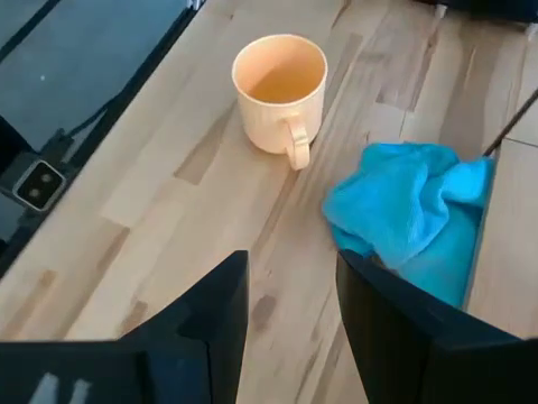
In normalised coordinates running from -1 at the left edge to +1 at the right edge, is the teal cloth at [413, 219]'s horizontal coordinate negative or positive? positive
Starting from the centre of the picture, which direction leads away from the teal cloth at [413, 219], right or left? left
